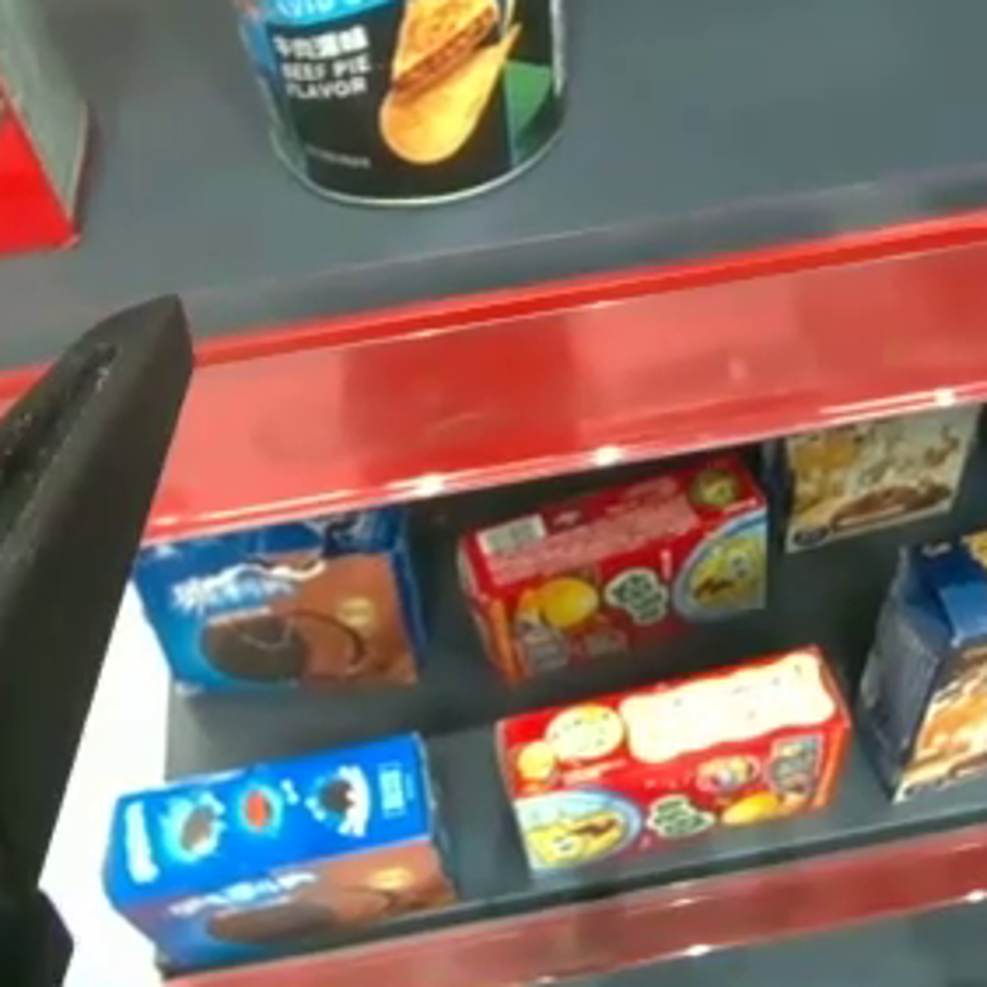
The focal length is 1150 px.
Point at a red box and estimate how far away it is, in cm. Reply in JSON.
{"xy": [677, 761], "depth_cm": 46.6}
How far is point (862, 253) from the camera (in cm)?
22.1
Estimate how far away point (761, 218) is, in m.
0.223
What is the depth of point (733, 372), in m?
0.227
